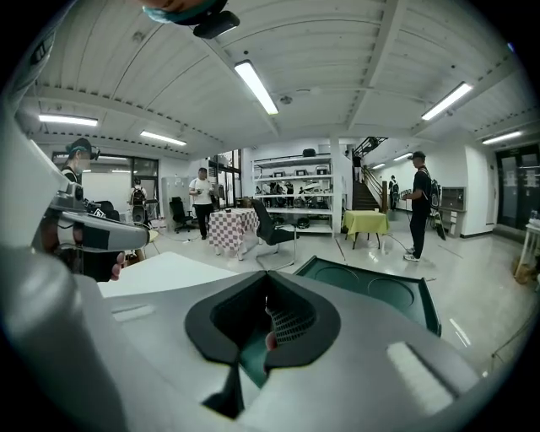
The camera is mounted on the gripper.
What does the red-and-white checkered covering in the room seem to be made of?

Cloth

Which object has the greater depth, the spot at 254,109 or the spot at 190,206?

spot at 190,206

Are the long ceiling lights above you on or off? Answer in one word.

On

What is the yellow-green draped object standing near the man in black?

A table

